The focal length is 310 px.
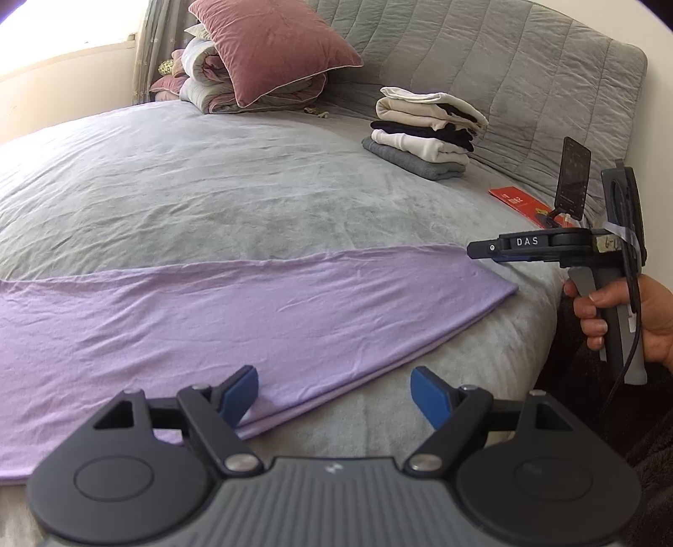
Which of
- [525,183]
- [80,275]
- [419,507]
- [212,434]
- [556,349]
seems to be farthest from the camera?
[525,183]

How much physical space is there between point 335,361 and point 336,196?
0.861ft

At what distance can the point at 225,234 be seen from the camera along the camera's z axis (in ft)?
0.93

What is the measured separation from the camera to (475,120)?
0.55 meters

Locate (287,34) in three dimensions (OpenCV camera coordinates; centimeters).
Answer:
(-14.2, -78.6, 69.0)

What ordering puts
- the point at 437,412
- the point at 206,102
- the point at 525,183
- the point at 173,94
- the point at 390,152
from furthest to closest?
the point at 173,94, the point at 206,102, the point at 525,183, the point at 390,152, the point at 437,412

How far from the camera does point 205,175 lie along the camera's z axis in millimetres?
397

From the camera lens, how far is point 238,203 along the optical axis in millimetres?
333

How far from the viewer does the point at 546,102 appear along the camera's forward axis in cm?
57.9

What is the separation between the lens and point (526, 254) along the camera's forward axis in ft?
0.74

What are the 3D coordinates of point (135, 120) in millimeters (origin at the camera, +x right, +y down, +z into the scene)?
(-650, -576, 754)

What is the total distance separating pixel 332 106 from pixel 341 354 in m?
1.16

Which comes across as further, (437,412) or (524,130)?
(524,130)

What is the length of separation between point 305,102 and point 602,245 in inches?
44.54

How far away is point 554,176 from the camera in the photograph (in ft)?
2.07

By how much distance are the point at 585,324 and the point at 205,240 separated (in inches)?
13.75

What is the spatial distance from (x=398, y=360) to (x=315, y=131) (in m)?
0.70

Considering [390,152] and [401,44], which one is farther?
[401,44]

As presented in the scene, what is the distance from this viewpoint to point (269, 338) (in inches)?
7.42

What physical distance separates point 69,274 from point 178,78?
1834 mm

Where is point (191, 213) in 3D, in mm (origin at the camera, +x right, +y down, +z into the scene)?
(-154, -90, 305)

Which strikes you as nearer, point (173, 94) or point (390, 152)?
point (390, 152)

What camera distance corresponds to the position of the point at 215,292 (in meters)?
0.21
